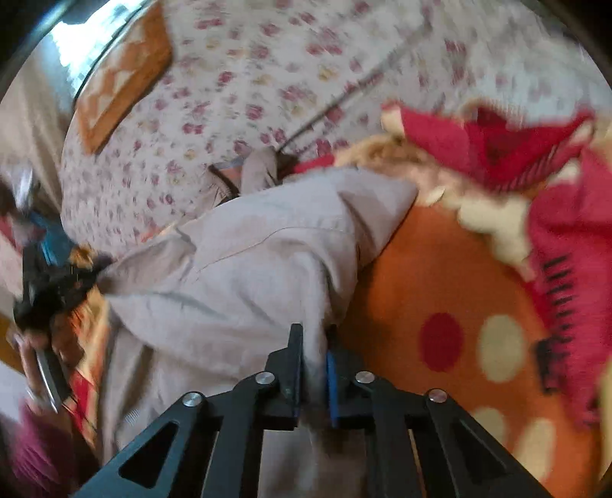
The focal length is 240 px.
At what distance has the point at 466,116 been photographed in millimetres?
186

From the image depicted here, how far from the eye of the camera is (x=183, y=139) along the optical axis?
1.109ft

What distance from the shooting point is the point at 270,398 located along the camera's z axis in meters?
0.07

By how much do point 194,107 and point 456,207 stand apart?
16.96 inches

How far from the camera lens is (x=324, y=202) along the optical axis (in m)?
0.17

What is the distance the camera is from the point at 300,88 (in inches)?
10.34

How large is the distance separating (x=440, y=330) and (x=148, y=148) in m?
0.56

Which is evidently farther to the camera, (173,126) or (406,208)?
(173,126)

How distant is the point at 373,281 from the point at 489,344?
0.09m

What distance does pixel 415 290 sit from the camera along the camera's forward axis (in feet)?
0.47

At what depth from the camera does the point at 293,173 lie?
0.988 feet

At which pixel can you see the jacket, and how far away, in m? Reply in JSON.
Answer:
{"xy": [249, 268], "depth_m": 0.163}

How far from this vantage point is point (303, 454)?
9.8 centimetres

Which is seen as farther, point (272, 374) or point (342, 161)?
point (342, 161)

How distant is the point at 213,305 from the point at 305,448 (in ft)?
0.38

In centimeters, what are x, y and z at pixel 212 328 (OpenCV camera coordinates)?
(-6.7, 4.0, 15.3)

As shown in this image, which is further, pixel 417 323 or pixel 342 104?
pixel 342 104

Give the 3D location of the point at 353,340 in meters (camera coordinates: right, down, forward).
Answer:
(0.029, 0.044, 0.143)
